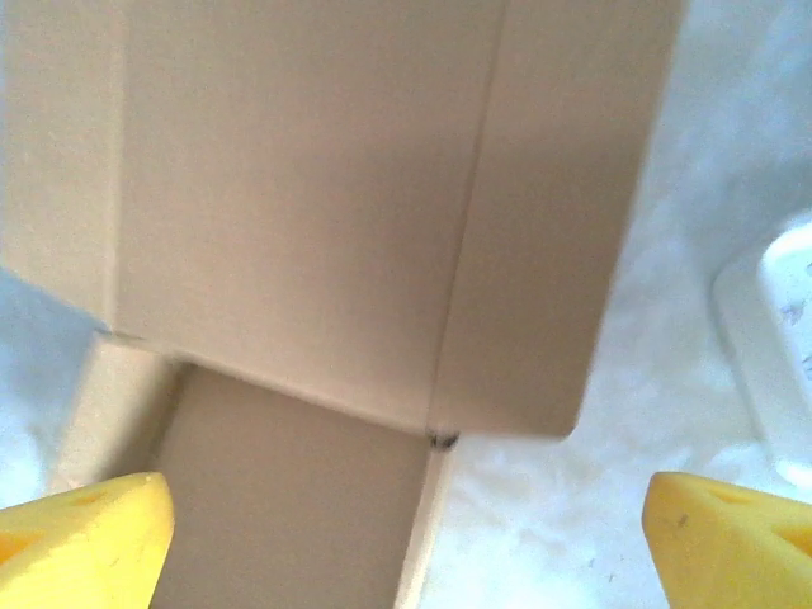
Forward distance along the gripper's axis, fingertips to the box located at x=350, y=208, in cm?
around 9.3 cm
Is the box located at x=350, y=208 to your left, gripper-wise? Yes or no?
yes
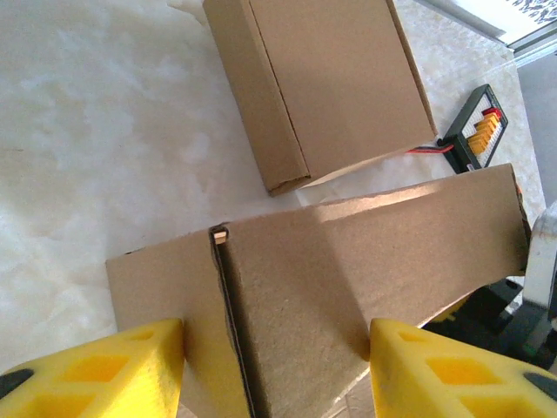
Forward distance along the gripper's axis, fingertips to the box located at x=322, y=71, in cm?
around 18.8 cm
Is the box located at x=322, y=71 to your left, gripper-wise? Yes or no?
no
